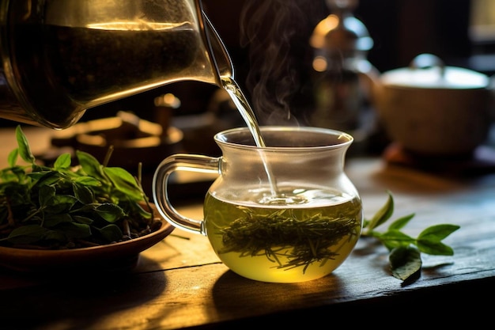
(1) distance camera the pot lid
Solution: Around 961 millimeters.
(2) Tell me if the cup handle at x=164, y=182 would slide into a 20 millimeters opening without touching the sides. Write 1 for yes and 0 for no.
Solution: 0
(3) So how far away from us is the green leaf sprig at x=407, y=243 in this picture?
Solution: Around 664 millimeters.
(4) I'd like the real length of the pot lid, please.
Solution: Around 102 millimeters.
